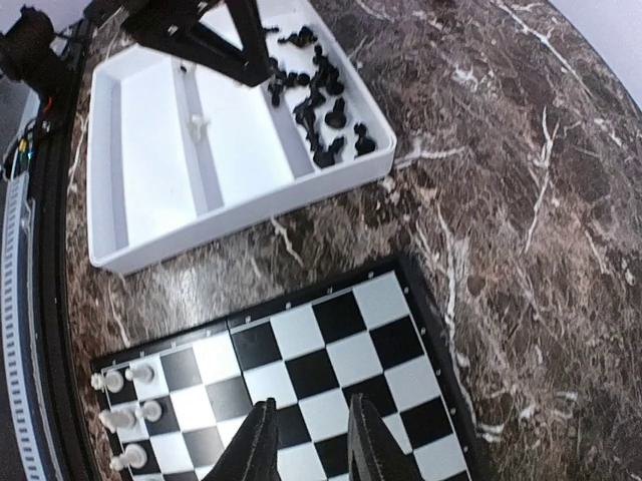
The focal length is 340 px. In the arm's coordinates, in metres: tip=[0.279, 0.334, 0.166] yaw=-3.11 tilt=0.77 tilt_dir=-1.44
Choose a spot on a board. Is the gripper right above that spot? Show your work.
Board: pixel (359, 331)
Going straight down, the gripper lands at: (332, 379)
Offset right in the picture ≈ 0.020 m
Offset up in the picture ≈ 0.033 m
Picture right, in the arm's axes = (cos(yaw), sin(yaw)) = (cos(-3.11), sin(-3.11)) = (-1.000, -0.032)
Picture up, in the arm's axes = (-sin(yaw), cos(yaw)) = (0.032, -1.000)
Move = offset right * picture right + offset up * picture up = 0.020 * (-1.000, -0.032) + 0.033 * (0.032, -1.000) = (-0.019, -0.034) m
Target = tip + move = (0.279, 0.334) + (-0.019, -0.034) = (0.260, 0.300) m
Distance to move = sqrt((-0.019)^2 + (-0.034)^2) = 0.039 m
Lined up (within 0.02 m)? 0.039 >= 0.02, so no
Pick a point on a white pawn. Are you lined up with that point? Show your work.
White pawn: pixel (134, 456)
Going straight down, the gripper lands at: (332, 379)
Offset right in the picture ≈ -0.152 m
Offset up in the picture ≈ -0.074 m
Picture right, in the arm's axes = (cos(yaw), sin(yaw)) = (cos(-3.11), sin(-3.11)) = (-1.000, -0.032)
Picture up, in the arm's axes = (-sin(yaw), cos(yaw)) = (0.032, -1.000)
Move = offset right * picture right + offset up * picture up = -0.152 * (-1.000, -0.032) + (-0.074) * (0.032, -1.000) = (0.150, 0.079) m
Target = tip + move = (0.279, 0.334) + (0.150, 0.079) = (0.429, 0.413) m
Distance to move = sqrt(0.150^2 + 0.079^2) = 0.170 m
Lined up (within 0.02 m)? 0.170 >= 0.02, so no
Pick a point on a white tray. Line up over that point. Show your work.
White tray: pixel (168, 190)
Going straight down, the gripper lands at: (332, 379)
Offset right in the picture ≈ -0.150 m
Offset up in the picture ≈ 0.160 m
Picture right, in the arm's axes = (cos(yaw), sin(yaw)) = (cos(-3.11), sin(-3.11)) = (-1.000, -0.032)
Picture up, in the arm's axes = (-sin(yaw), cos(yaw)) = (0.032, -1.000)
Move = offset right * picture right + offset up * picture up = -0.150 * (-1.000, -0.032) + 0.160 * (0.032, -1.000) = (0.155, -0.155) m
Target = tip + move = (0.279, 0.334) + (0.155, -0.155) = (0.434, 0.179) m
Distance to move = sqrt(0.155^2 + (-0.155)^2) = 0.219 m
Lined up to begin with (within 0.02 m)? 0.219 >= 0.02, so no
